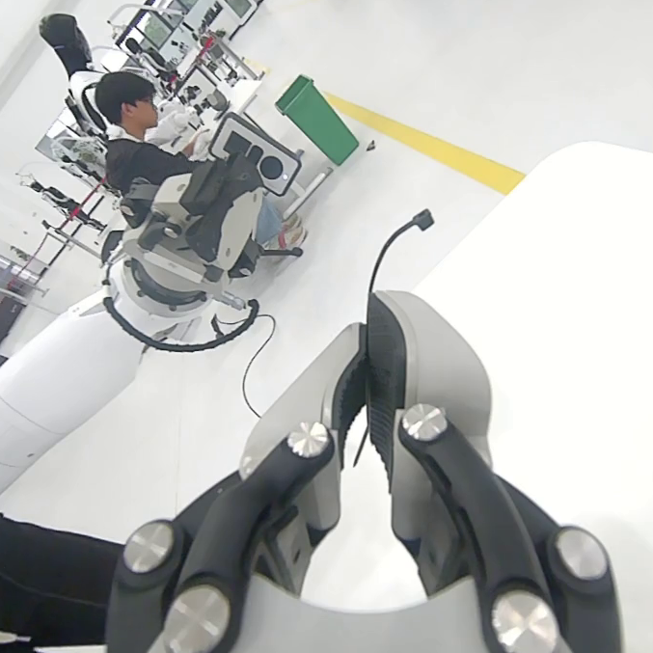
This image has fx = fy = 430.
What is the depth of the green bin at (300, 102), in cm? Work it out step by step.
True size ~ 48.5 cm
Edges: (288, 88), (352, 150)
Apparent size = sqrt((352 - 288)**2 + (150 - 88)**2) = 89 px
Depth = focal length * true size / apparent size = 430 * 48.5 / 89 = 234.3 cm
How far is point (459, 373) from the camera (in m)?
0.10
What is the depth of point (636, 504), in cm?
28.2
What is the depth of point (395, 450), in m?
0.09
